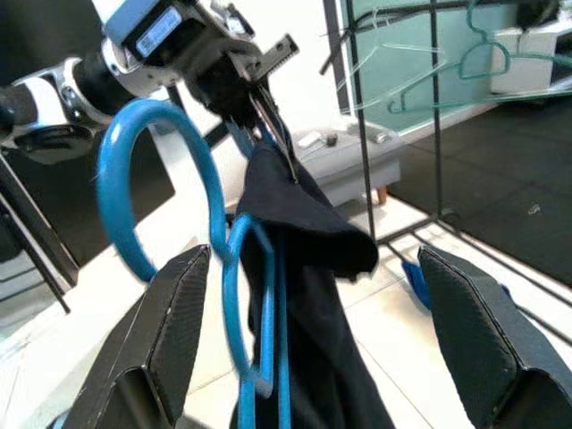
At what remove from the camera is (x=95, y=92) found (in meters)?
0.32

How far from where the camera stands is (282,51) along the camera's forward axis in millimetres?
270

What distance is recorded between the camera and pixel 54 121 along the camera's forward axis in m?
0.33

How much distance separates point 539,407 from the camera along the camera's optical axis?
67 mm

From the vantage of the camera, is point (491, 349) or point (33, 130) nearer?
point (491, 349)

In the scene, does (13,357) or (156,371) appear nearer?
(156,371)

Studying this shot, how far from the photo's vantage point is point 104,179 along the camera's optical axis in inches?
3.43

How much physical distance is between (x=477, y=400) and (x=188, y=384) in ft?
0.22

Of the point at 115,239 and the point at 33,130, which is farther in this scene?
the point at 33,130

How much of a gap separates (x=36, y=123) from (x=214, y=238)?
0.29 metres

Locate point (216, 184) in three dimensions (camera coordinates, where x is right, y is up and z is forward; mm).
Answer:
(-24, 8, 124)

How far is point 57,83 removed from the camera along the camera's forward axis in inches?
12.72

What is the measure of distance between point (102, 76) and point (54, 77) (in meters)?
0.06

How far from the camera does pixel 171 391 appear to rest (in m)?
0.08

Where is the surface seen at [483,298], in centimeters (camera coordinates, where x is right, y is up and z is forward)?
(4.4, -2.0, 8.0)

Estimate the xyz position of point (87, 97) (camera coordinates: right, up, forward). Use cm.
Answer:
(-17.8, 9.8, 32.3)

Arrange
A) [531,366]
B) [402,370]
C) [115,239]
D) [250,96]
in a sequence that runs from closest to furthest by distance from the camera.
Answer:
[531,366]
[115,239]
[250,96]
[402,370]

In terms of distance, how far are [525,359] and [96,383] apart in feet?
0.26

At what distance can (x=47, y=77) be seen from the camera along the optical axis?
32.7cm

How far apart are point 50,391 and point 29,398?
59 millimetres

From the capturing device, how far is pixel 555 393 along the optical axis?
64mm

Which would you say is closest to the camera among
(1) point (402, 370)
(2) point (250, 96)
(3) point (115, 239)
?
(3) point (115, 239)

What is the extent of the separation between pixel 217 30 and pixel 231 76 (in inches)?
1.25
